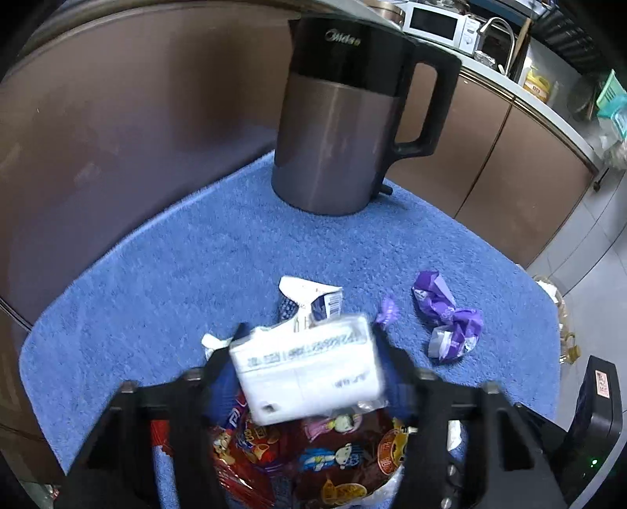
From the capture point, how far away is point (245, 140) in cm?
34.1

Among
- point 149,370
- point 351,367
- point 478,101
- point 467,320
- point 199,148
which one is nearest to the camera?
point 351,367

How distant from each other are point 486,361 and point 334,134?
0.971 feet

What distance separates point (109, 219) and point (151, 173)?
0.076 m

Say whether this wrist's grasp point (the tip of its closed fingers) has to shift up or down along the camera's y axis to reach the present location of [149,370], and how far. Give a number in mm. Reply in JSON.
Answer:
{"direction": "down", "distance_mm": 55}

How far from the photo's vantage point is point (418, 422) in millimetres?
56

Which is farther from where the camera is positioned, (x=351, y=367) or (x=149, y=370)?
(x=149, y=370)

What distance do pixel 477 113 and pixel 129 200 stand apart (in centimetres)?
100.8

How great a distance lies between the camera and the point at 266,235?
0.870ft

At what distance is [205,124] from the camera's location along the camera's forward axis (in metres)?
0.259

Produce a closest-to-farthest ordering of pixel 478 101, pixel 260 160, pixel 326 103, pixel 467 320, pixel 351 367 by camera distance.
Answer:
pixel 351 367, pixel 467 320, pixel 326 103, pixel 260 160, pixel 478 101

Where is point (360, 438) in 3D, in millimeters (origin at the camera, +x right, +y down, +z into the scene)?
(26, 92, 100)

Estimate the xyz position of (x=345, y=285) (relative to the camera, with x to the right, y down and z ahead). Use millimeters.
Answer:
(35, 22, 238)

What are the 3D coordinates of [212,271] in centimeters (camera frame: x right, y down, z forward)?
(-9.8, 0.8, 22.6)

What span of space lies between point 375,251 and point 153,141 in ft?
0.967

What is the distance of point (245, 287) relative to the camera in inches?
8.68

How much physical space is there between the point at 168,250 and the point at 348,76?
26.0 cm

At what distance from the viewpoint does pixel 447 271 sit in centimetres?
27.0

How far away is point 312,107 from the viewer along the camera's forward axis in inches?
8.28

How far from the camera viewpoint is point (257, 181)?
0.328m

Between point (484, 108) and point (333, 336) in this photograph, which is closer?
point (333, 336)

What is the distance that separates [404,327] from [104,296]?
0.310 metres

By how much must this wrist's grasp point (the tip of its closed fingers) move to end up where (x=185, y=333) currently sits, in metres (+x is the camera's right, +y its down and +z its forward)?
(-0.108, 0.025, 0.052)

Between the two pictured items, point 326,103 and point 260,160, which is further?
point 260,160

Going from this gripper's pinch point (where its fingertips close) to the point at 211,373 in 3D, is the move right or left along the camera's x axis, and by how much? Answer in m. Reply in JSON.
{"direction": "left", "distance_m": 0.037}

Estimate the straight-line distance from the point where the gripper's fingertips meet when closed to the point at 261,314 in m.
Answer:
0.087

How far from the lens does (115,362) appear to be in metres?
0.149
